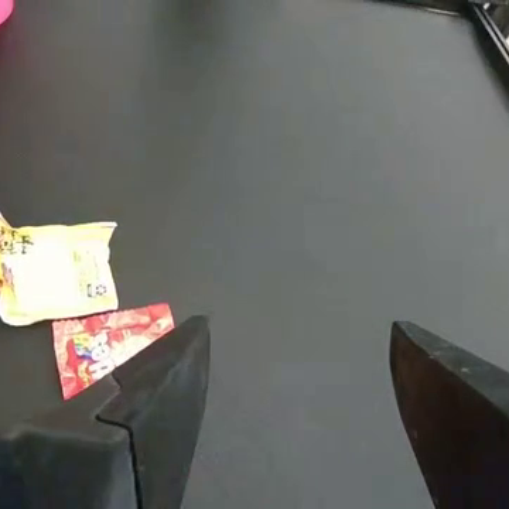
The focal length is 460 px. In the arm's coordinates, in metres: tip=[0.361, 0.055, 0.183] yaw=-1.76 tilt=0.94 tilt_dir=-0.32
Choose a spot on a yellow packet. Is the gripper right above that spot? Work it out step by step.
Yellow packet: pixel (53, 277)
Going straight down, the gripper lands at: (221, 462)
Error right in the picture ≈ -0.115 m
Error up in the picture ≈ 0.099 m
Picture right, in the arm's axes = (cos(yaw), sin(yaw)) = (cos(-1.76), sin(-1.76)) = (-0.188, -0.982)
Picture up, in the arm's axes = (-sin(yaw), cos(yaw)) = (0.982, -0.188)
Move = error right * picture right + error up * picture up = -0.115 * (-0.188, -0.982) + 0.099 * (0.982, -0.188) = (0.119, 0.094) m
Target = tip + move = (0.361, 0.055) + (0.119, 0.094) = (0.480, 0.149) m
Length of the move = sqrt(0.119^2 + 0.094^2) = 0.152 m
Lined up (within 0.02 m)? 0.152 >= 0.02, so no
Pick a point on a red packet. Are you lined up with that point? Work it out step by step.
Red packet: pixel (103, 338)
Going straight down, the gripper lands at: (221, 462)
Error right in the picture ≈ -0.078 m
Error up in the picture ≈ 0.066 m
Picture right, in the arm's axes = (cos(yaw), sin(yaw)) = (cos(-1.76), sin(-1.76)) = (-0.188, -0.982)
Picture up, in the arm's axes = (-sin(yaw), cos(yaw)) = (0.982, -0.188)
Move = error right * picture right + error up * picture up = -0.078 * (-0.188, -0.982) + 0.066 * (0.982, -0.188) = (0.079, 0.064) m
Target = tip + move = (0.361, 0.055) + (0.079, 0.064) = (0.440, 0.119) m
Length of the move = sqrt(0.079^2 + 0.064^2) = 0.102 m
Lined up (within 0.02 m)? 0.102 >= 0.02, so no
